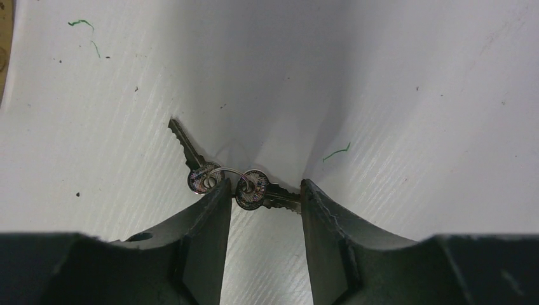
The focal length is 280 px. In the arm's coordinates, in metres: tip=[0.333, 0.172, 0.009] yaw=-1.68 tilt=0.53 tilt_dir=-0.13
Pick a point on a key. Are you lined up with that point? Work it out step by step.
Key: pixel (264, 194)
Going straight down, the gripper lands at: (265, 182)
Error right in the image ≈ 0.000 m
Error up in the image ≈ -0.007 m
Image right, in the arm's axes = (cos(yaw), sin(yaw)) = (cos(-1.68), sin(-1.68)) = (-0.109, -0.994)
Image up, in the arm's axes = (-sin(yaw), cos(yaw)) = (0.994, -0.109)
Move = error right × image right + error up × image up = 0.000 × (-0.109, -0.994) + (-0.007) × (0.994, -0.109) = (-0.007, 0.001) m
New position = tip + move = (0.333, 0.172) + (-0.007, 0.001) = (0.326, 0.173) m
Distance to move = √((-0.007)² + 0.001²) = 0.007 m
Lined up (within 0.02 m)? 0.007 < 0.02, so yes
